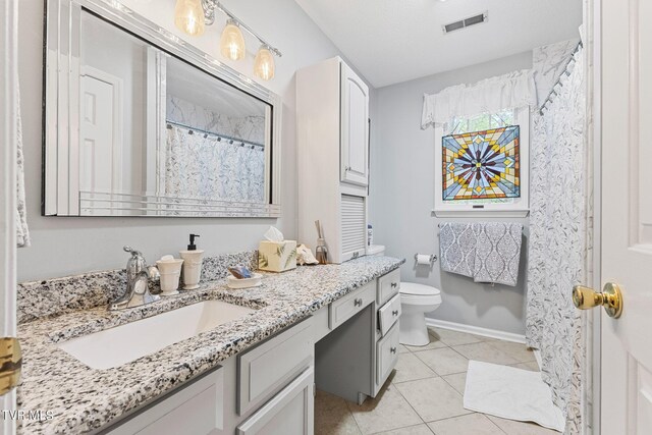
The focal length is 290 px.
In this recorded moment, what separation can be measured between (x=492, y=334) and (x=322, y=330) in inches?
87.2

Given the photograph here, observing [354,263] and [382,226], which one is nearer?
[354,263]

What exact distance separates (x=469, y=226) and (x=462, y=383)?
4.24 feet

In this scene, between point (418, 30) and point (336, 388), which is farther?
point (418, 30)

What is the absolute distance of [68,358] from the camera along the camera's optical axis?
23.5 inches

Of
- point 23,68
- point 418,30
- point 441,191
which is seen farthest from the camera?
point 441,191

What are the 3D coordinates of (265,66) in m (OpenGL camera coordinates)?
(-0.31, 0.78, -1.50)

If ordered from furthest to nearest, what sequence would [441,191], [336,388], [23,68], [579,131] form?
[441,191]
[336,388]
[579,131]
[23,68]

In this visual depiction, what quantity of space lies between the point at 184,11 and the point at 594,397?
1.74 m

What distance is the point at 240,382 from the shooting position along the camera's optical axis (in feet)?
2.38

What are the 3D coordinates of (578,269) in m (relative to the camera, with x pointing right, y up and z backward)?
(1.13, -0.23, -1.31)

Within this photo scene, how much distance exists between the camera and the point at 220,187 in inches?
54.2

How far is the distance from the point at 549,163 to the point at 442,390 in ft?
5.42

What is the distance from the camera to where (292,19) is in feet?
6.20

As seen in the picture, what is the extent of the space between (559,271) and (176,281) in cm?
194

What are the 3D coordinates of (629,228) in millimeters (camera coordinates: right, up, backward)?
(579, -21, -558)

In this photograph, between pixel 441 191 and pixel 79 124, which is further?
pixel 441 191

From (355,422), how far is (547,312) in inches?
55.8

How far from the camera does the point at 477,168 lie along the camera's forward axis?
2.69 metres

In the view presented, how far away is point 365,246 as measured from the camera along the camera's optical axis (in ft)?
7.09

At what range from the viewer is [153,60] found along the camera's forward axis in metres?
1.10

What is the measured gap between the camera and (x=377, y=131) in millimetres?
3139

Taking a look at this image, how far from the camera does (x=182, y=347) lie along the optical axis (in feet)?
2.10
